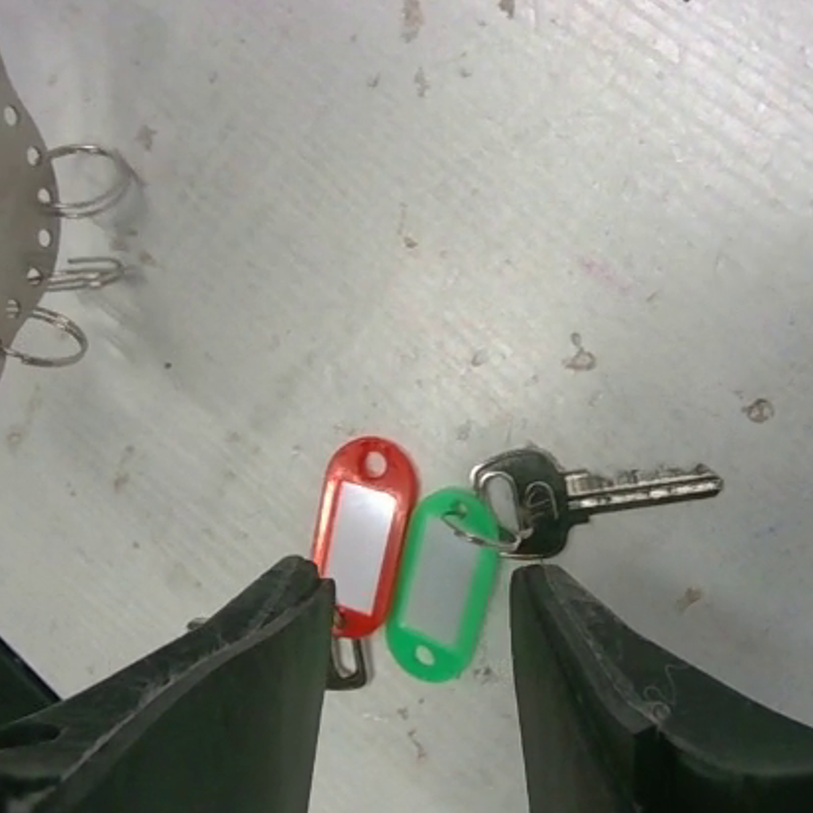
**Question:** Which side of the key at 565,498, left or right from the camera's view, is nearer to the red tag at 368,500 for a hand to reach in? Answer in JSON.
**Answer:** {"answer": "left"}

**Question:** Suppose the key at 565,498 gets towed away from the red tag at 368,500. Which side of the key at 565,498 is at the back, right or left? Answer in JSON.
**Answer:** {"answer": "left"}

